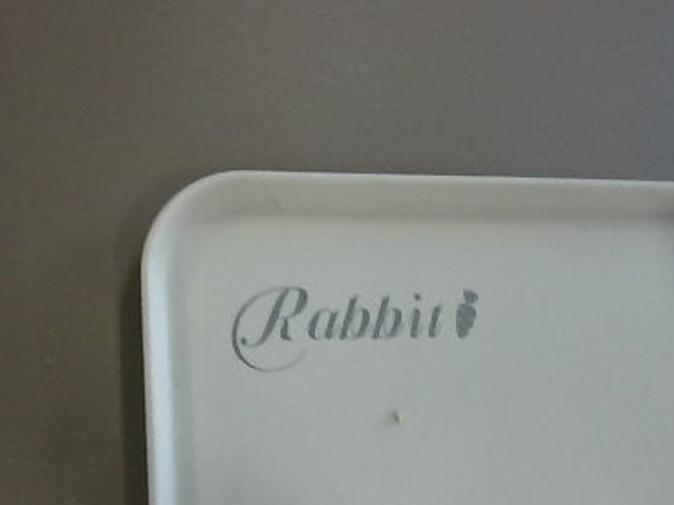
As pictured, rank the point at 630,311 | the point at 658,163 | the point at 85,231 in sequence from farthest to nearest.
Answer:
1. the point at 658,163
2. the point at 630,311
3. the point at 85,231

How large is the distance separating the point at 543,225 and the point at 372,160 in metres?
0.07

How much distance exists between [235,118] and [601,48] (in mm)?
156

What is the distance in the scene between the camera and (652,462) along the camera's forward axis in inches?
11.97

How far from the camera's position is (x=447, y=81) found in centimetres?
32.7

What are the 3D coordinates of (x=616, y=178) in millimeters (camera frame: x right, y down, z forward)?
(106, -28, 337)

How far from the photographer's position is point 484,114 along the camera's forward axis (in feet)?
1.08

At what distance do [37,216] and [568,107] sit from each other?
0.20 metres

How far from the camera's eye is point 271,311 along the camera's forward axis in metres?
0.28

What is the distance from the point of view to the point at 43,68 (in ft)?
0.92

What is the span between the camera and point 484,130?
32.6 cm

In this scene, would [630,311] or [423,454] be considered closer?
[423,454]

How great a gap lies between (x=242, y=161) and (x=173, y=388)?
0.08 meters

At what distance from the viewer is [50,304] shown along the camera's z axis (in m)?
0.26

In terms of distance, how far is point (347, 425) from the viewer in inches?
10.81

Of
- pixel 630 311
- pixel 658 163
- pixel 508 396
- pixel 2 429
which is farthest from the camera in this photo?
pixel 658 163

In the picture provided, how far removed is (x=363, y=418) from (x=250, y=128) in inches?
4.18

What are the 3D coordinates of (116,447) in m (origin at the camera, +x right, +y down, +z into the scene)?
(-0.066, 0.059, 0.252)

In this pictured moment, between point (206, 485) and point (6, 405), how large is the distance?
6.4 centimetres

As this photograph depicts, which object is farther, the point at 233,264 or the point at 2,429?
the point at 233,264

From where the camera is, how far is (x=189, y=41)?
0.30 m

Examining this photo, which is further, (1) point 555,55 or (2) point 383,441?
(1) point 555,55

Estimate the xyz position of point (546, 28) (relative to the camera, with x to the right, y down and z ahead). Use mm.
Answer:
(83, -89, 349)
